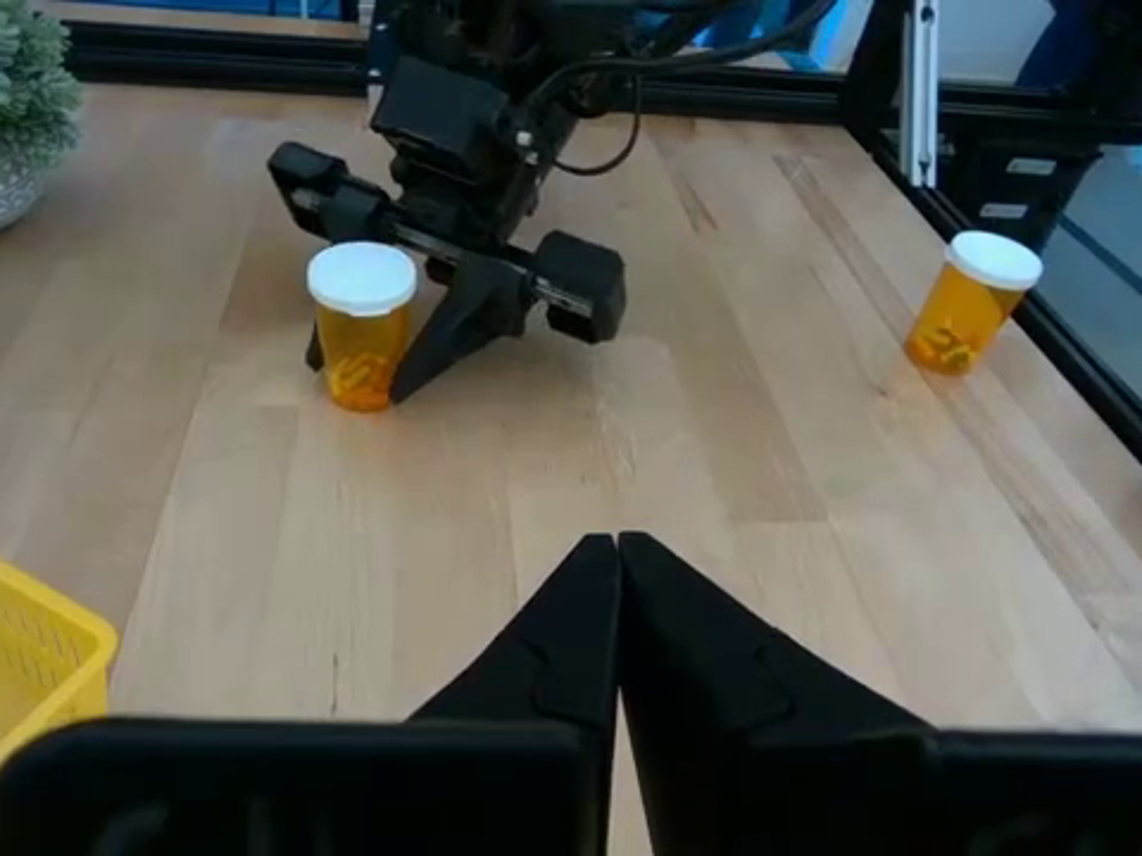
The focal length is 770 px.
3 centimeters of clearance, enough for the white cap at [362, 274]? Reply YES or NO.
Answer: NO.
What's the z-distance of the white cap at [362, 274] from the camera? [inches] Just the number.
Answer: 12.7
